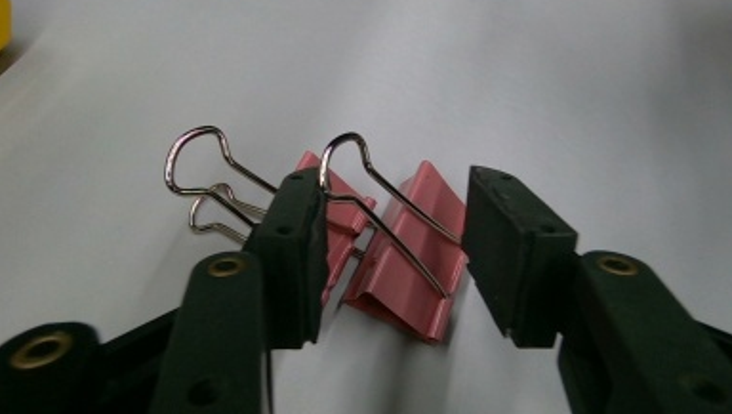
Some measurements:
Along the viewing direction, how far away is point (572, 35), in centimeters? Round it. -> 18 cm
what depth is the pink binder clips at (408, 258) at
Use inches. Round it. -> 4 in
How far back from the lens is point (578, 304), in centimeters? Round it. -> 7 cm
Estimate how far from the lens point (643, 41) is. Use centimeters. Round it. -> 18 cm
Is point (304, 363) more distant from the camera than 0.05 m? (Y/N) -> Y
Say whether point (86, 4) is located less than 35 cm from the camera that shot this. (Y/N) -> Y
